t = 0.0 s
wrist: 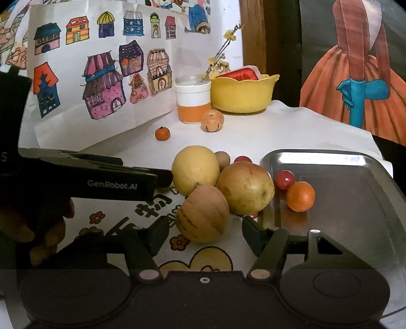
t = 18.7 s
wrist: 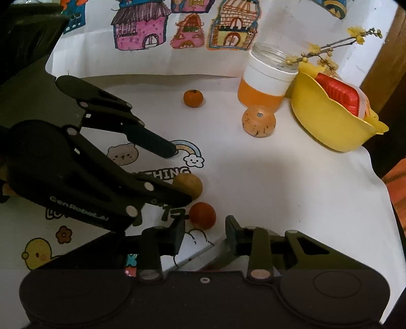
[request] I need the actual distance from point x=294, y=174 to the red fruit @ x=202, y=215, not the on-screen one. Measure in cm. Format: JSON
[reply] {"answer_cm": 14.8}
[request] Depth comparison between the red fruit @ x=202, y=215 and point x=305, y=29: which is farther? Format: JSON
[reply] {"answer": "point x=305, y=29"}
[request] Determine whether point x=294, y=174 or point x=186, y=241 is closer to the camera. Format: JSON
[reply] {"answer": "point x=186, y=241"}
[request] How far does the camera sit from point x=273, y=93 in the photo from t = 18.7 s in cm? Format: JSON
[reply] {"answer_cm": 26.0}
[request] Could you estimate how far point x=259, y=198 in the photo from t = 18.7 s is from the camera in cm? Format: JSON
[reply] {"answer_cm": 20.3}
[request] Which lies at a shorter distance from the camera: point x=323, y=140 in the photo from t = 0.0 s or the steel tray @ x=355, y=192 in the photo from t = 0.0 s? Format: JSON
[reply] {"answer": "steel tray @ x=355, y=192 in the photo from t = 0.0 s"}
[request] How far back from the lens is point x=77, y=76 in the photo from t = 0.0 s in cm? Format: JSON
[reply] {"answer_cm": 21.1}
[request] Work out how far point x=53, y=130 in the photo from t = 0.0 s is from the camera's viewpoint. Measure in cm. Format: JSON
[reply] {"answer_cm": 20.9}
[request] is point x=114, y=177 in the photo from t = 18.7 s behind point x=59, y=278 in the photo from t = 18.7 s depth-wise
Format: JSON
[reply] {"answer": true}
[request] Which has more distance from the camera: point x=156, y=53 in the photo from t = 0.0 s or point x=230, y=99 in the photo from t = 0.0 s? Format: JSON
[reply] {"answer": "point x=230, y=99 in the photo from t = 0.0 s"}
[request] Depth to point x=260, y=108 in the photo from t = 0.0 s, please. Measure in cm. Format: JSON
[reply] {"answer_cm": 44.5}
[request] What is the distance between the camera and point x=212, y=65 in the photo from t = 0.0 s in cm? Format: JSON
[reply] {"answer_cm": 38.2}
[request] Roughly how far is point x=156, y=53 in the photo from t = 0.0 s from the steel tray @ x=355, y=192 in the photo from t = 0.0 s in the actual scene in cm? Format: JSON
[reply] {"answer_cm": 42.9}
